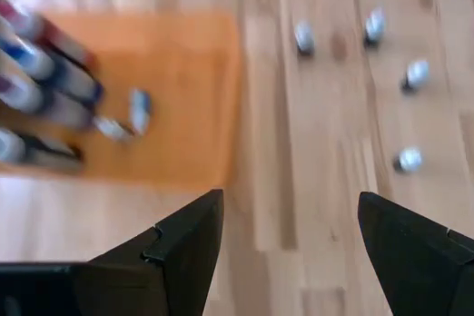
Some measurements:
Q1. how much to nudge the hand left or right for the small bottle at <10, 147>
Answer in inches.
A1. left by 9.9 inches

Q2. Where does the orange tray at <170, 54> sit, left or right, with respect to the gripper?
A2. left

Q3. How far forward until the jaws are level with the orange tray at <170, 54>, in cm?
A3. 29.0 centimetres

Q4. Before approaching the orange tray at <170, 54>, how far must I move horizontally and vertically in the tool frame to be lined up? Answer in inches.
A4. left by 5.4 inches, then up by 1.9 inches

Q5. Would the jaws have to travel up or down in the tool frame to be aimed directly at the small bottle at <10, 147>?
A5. down

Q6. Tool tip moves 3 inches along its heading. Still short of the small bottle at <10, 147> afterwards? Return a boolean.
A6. true

